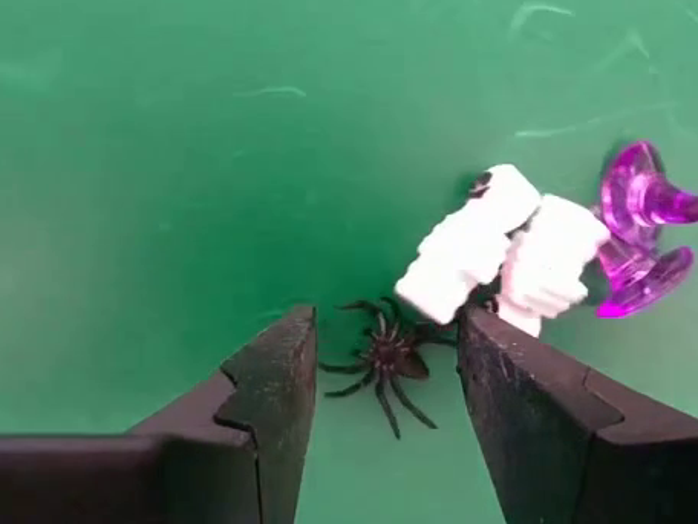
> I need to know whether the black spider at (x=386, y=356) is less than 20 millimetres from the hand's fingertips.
Yes
